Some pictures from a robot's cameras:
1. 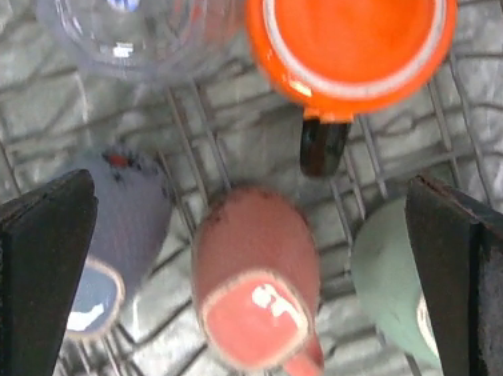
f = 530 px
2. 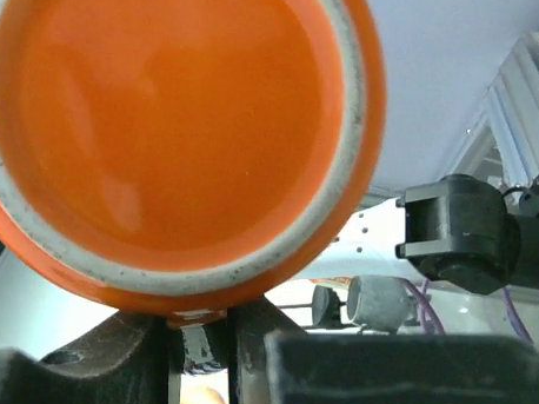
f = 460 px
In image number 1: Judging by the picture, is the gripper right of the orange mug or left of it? left
